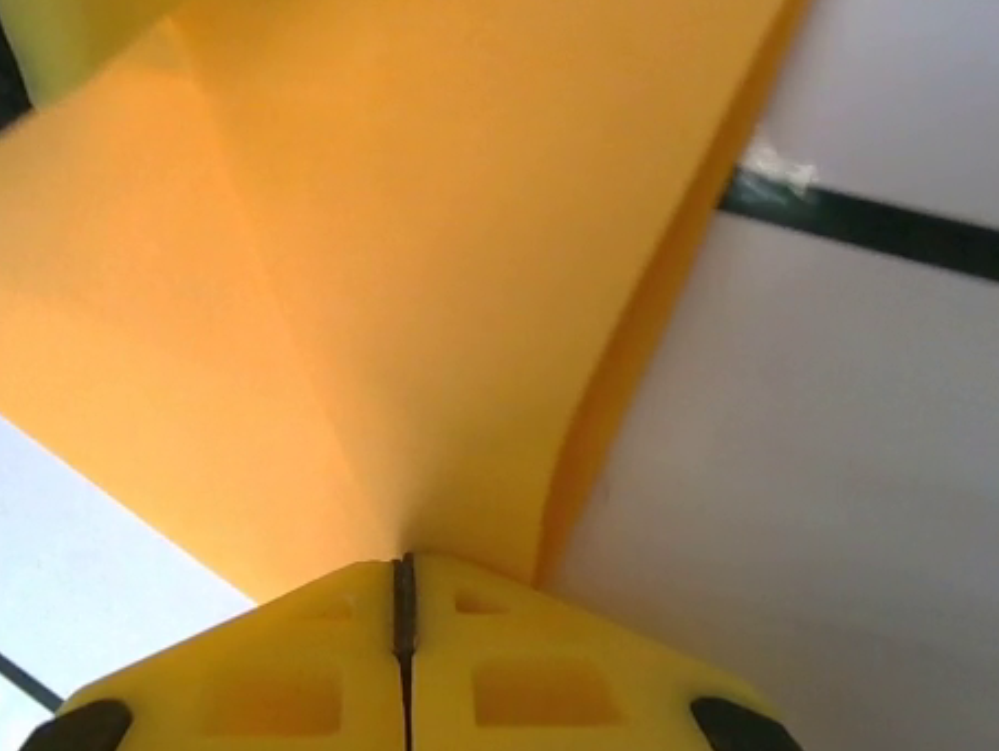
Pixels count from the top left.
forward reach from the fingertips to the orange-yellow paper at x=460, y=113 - 0.5 in
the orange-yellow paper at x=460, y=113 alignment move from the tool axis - Right 0.2 in; up 2.0 in
